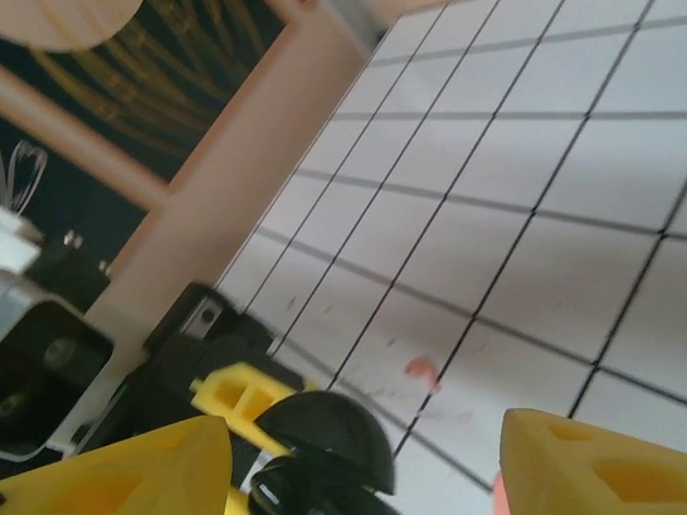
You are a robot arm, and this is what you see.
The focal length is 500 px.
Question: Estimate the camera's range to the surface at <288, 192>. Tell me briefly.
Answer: That's 0.700m.

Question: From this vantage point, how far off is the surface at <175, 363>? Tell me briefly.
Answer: Roughly 0.177m.

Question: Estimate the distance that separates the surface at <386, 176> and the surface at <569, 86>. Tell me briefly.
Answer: Somewhere around 0.206m.

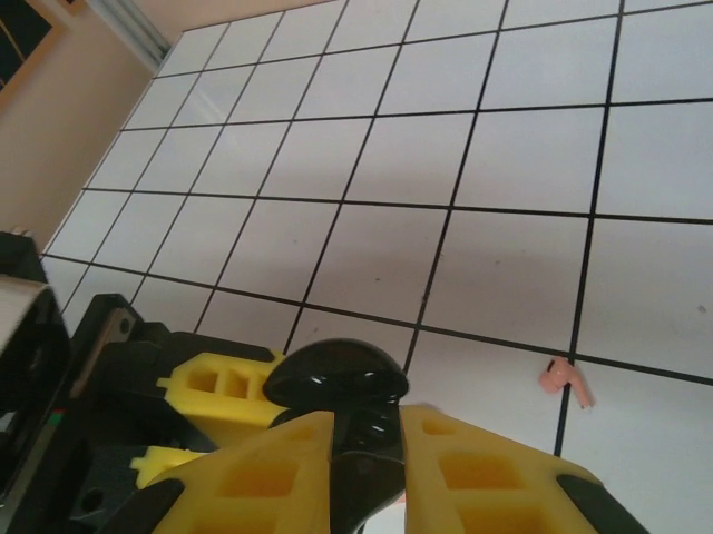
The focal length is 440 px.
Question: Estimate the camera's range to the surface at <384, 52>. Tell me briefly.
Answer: That's 0.466m.

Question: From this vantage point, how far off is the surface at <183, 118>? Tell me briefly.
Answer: Roughly 0.566m.

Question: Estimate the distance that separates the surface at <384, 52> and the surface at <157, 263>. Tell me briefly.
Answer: Somewhere around 0.326m.

